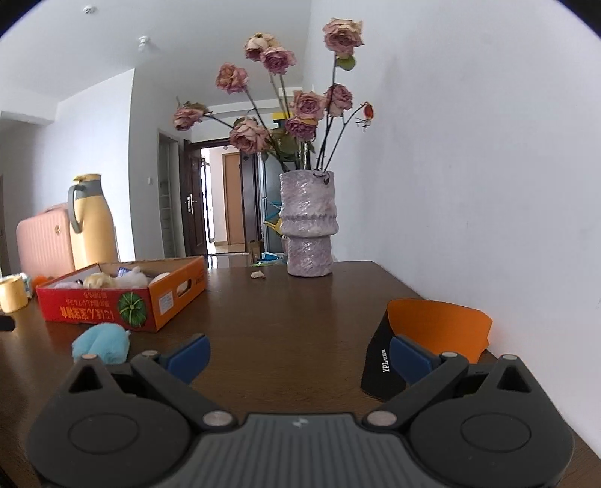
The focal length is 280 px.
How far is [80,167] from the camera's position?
2.401 metres

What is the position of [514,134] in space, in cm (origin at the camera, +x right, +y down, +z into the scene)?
(22.2, -14.1, 20.2)

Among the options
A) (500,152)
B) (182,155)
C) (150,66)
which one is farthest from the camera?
(182,155)

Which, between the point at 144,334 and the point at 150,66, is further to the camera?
the point at 150,66

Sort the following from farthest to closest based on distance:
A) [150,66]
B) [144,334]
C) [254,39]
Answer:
1. [150,66]
2. [254,39]
3. [144,334]

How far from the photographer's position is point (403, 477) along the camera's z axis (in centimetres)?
4.0

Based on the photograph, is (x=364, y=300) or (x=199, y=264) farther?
(x=199, y=264)

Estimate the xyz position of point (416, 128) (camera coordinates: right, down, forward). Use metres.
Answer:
(0.210, -0.257, 0.431)

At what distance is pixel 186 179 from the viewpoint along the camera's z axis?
163.75 inches

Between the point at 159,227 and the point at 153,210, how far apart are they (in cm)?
27.5

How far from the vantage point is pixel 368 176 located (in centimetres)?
79.4

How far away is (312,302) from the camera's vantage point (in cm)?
48.4

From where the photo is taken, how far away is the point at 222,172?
486.6 cm

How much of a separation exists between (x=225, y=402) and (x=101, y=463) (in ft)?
0.707

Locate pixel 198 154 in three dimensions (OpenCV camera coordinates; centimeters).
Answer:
(-185.6, -207.6, 448.5)

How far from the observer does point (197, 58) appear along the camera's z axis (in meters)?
2.350

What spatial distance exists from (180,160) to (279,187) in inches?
80.81

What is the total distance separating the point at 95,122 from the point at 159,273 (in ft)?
10.603

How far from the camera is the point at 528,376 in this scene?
0.067 m

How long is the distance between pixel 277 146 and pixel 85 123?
3.453 m

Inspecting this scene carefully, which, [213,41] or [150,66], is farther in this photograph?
[150,66]

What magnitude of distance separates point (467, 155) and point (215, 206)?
5138mm

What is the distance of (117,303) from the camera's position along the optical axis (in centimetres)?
36.3
